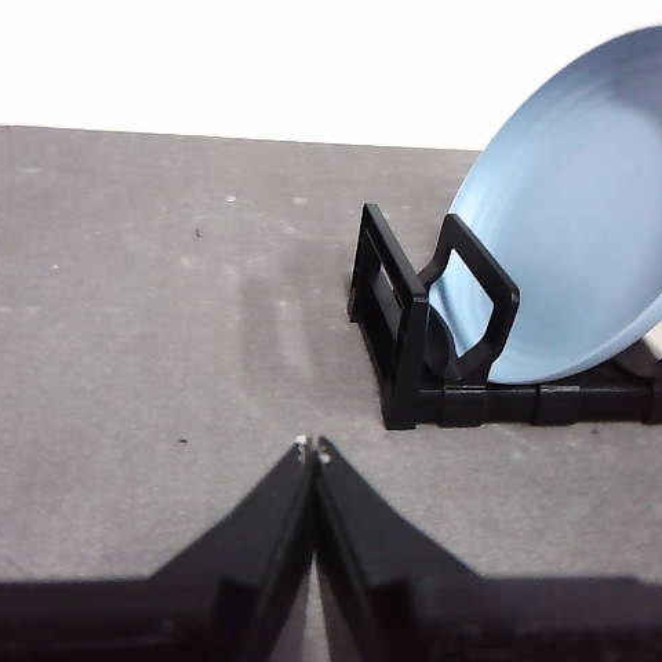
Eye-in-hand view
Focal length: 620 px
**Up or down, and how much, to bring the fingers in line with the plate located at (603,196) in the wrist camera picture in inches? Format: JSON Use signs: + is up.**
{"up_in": 0.8}

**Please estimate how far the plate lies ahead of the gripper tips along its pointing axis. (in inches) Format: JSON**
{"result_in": 9.2}

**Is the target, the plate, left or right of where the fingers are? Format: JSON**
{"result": "right"}

